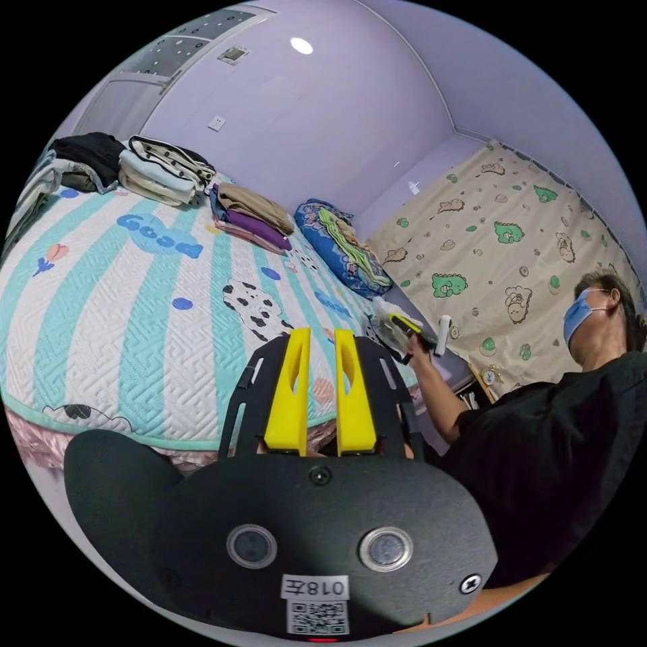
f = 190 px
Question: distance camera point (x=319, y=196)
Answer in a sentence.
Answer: Point (x=319, y=196) sits about 1.82 m away.

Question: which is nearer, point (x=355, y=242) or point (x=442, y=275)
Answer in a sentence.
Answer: The closer one is point (x=442, y=275).

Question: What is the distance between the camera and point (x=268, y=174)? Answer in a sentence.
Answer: I'd say 1.43 m.

